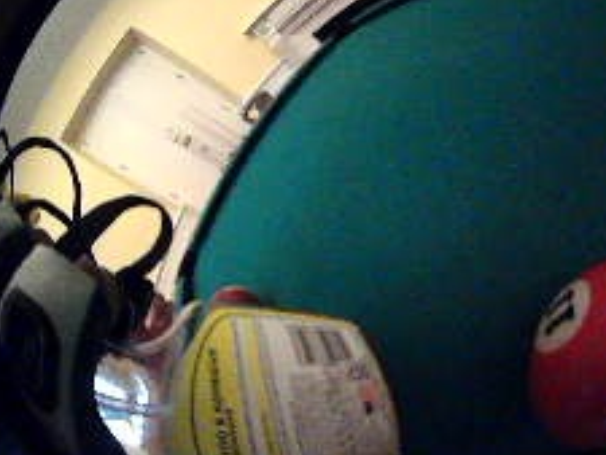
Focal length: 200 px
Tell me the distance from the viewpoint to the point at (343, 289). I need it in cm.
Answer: 13.9
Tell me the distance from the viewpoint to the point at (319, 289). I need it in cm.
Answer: 15.7
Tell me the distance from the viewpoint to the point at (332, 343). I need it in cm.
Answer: 9.0
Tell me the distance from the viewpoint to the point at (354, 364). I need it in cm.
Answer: 8.1
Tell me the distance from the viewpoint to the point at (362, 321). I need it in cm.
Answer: 11.6
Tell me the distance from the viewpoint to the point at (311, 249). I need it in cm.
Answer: 18.7
